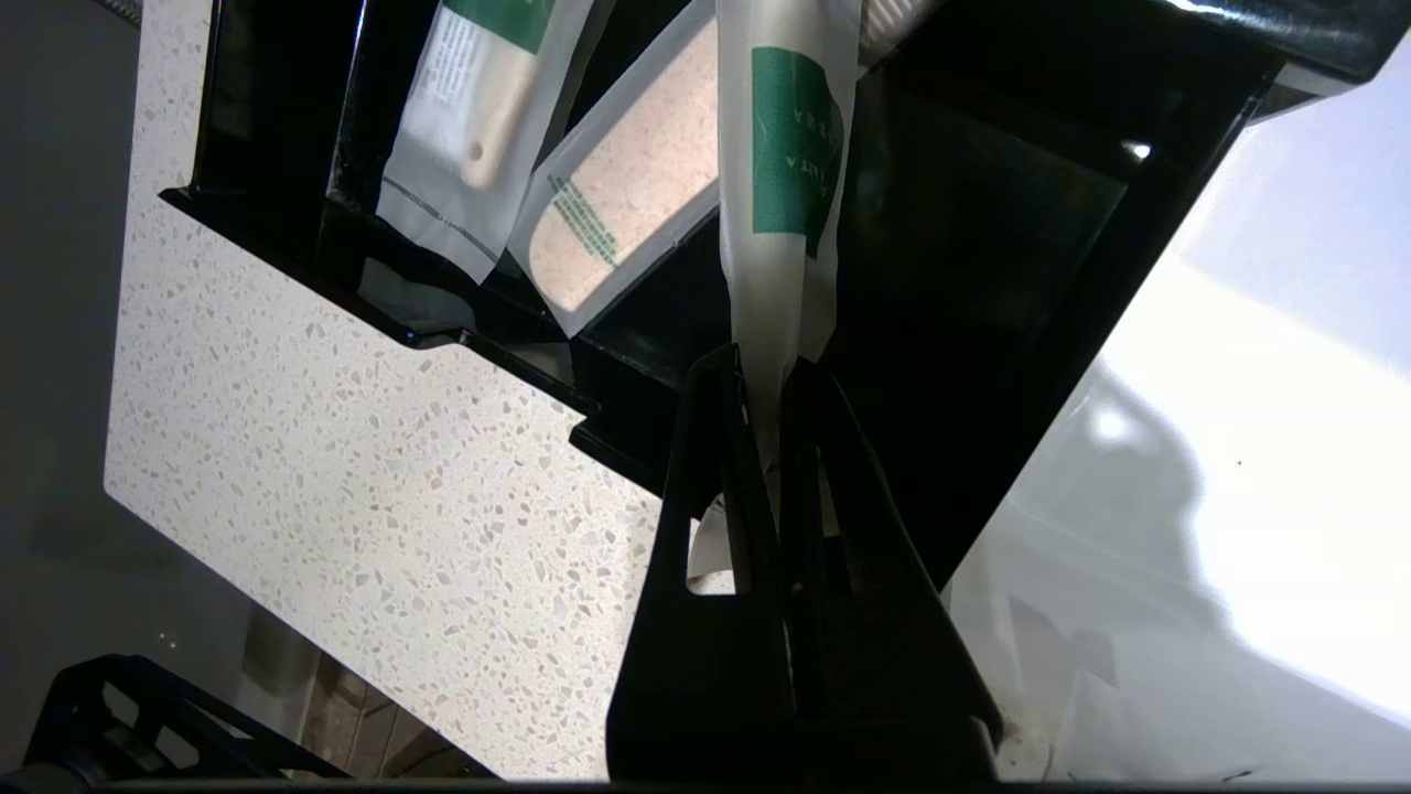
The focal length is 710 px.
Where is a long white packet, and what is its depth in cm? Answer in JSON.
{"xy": [492, 67], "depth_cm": 17.2}
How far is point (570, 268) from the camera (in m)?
0.19
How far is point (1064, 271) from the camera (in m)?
0.16
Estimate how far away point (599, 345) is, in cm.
19.4
